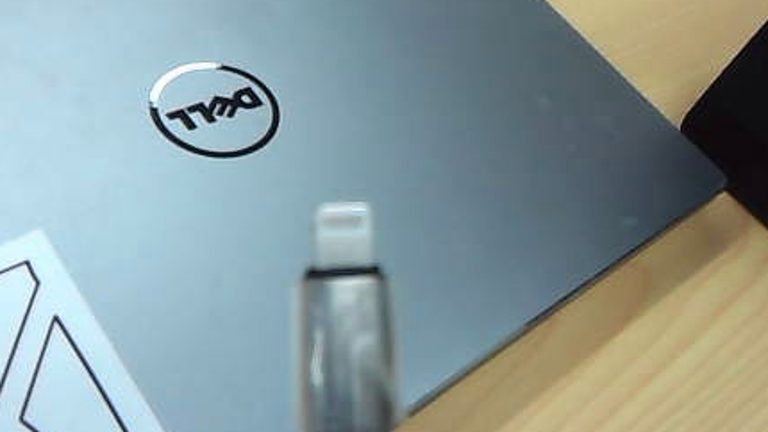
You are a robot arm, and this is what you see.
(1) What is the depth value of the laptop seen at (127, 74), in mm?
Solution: 259
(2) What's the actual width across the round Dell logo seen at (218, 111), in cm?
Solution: 3.9
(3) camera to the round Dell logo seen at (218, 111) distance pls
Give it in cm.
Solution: 26.1
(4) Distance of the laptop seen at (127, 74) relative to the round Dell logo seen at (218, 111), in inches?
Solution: 1.2
